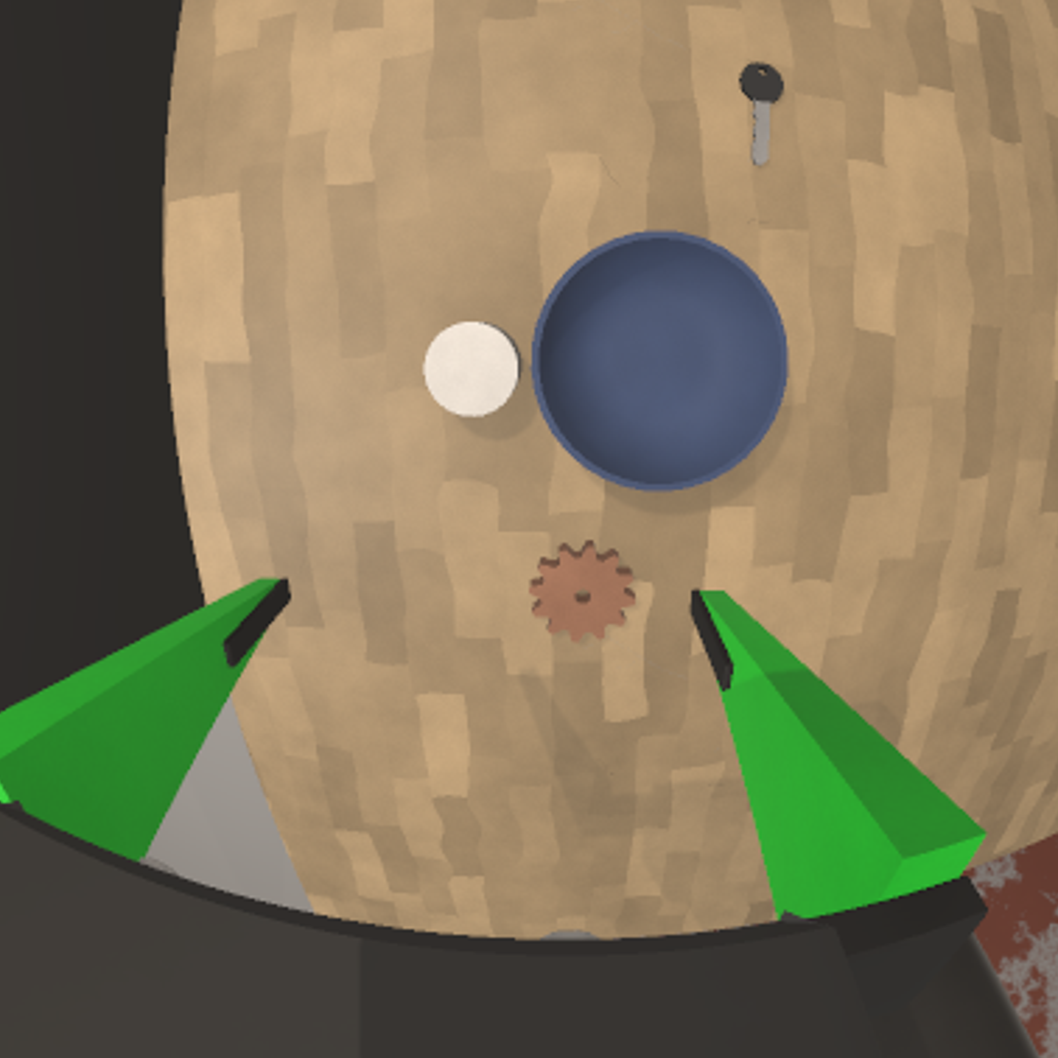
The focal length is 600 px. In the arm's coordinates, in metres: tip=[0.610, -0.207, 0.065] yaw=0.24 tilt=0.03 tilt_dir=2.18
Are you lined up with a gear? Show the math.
Gear: at (583, 577)
Going straight down, the gripper lands at: (523, 455)
Offset right in the picture ≈ 0.028 m
Offset up in the picture ≈ -0.054 m
Picture right, in the arm's axes = (cos(yaw), sin(yaw)) = (cos(0.24), sin(0.24)) = (0.971, 0.238)
Picture up, in the arm's axes = (-sin(yaw), cos(yaw)) = (-0.238, 0.971)
Move = offset right × picture right + offset up × picture up = 0.028 × (0.971, 0.238) + (-0.054) × (-0.238, 0.971) = (0.040, -0.046) m
New position = tip + move = (0.610, -0.207) + (0.040, -0.046) = (0.650, -0.253) m
Distance to move = √(0.040² + (-0.046)²) = 0.061 m
Lined up (within 0.02 m)? 0.061 ≥ 0.02, so no
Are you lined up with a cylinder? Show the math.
Cylinder: at (471, 368)
Going straight down, the gripper lands at: (523, 455)
Offset right in the picture ≈ -0.019 m
Offset up in the picture ≈ 0.041 m
Picture right, in the arm's axes = (cos(yaw), sin(yaw)) = (cos(0.24), sin(0.24)) = (0.971, 0.238)
Picture up, in the arm's axes = (-sin(yaw), cos(yaw)) = (-0.238, 0.971)
Move = offset right × picture right + offset up × picture up = -0.019 × (0.971, 0.238) + 0.041 × (-0.238, 0.971) = (-0.028, 0.035) m
New position = tip + move = (0.610, -0.207) + (-0.028, 0.035) = (0.582, -0.172) m
Distance to move = √((-0.028)² + 0.035²) = 0.045 m
Lined up (within 0.02 m)? 0.045 ≥ 0.02, so no
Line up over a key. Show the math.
Key: at (762, 99)
Going straight down, the gripper lands at: (523, 455)
Offset right in the picture ≈ 0.106 m
Offset up in the picture ≈ 0.164 m
Picture right, in the arm's axes = (cos(yaw), sin(yaw)) = (cos(0.24), sin(0.24)) = (0.971, 0.238)
Picture up, in the arm's axes = (-sin(yaw), cos(yaw)) = (-0.238, 0.971)
Move = offset right × picture right + offset up × picture up = 0.106 × (0.971, 0.238) + 0.164 × (-0.238, 0.971) = (0.064, 0.184) m
New position = tip + move = (0.610, -0.207) + (0.064, 0.184) = (0.674, -0.023) m
Distance to move = √(0.064² + 0.184²) = 0.195 m
Lined up before the move (within 0.02 m)? 0.195 ≥ 0.02, so no
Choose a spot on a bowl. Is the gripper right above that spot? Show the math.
Bowl: at (659, 359)
Going straight down, the gripper lands at: (523, 455)
Offset right in the picture ≈ 0.058 m
Offset up in the picture ≈ 0.043 m
Picture right, in the arm's axes = (cos(yaw), sin(yaw)) = (cos(0.24), sin(0.24)) = (0.971, 0.238)
Picture up, in the arm's axes = (-sin(yaw), cos(yaw)) = (-0.238, 0.971)
Move = offset right × picture right + offset up × picture up = 0.058 × (0.971, 0.238) + 0.043 × (-0.238, 0.971) = (0.046, 0.056) m
New position = tip + move = (0.610, -0.207) + (0.046, 0.056) = (0.656, -0.151) m
Distance to move = √(0.046² + 0.056²) = 0.072 m
Lined up (within 0.02 m)? 0.072 ≥ 0.02, so no
